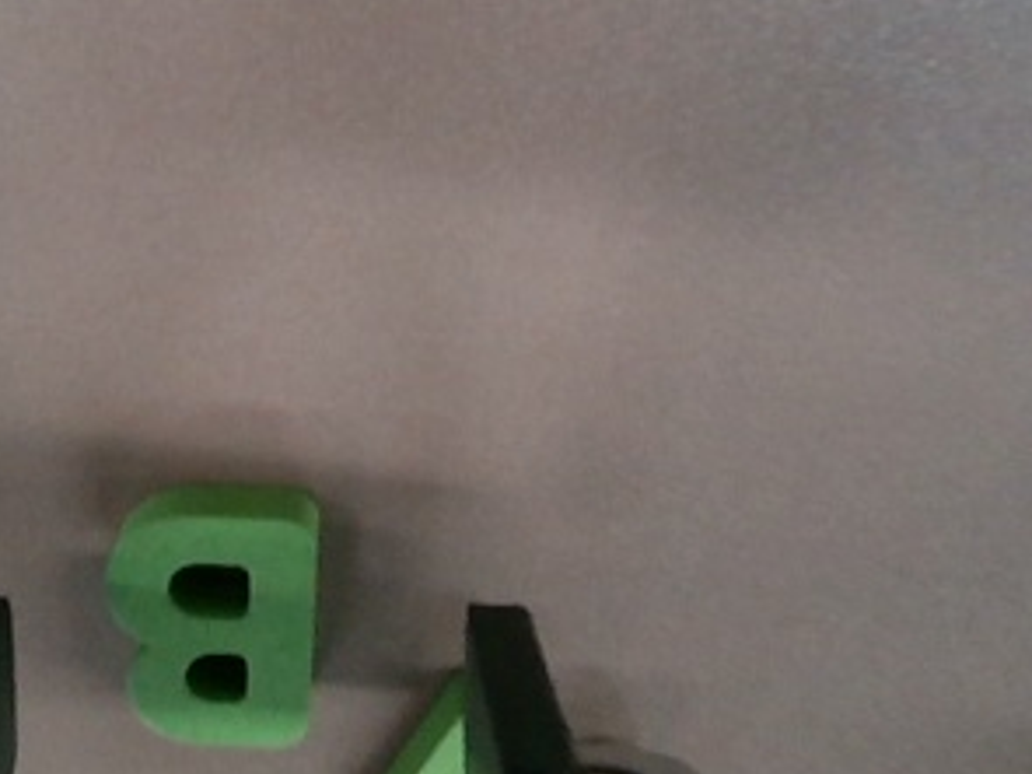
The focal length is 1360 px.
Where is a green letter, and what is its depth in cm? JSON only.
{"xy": [211, 576], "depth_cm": 16.7}
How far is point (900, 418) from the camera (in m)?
0.163
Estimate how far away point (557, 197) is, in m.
0.156
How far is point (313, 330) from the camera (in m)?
0.160
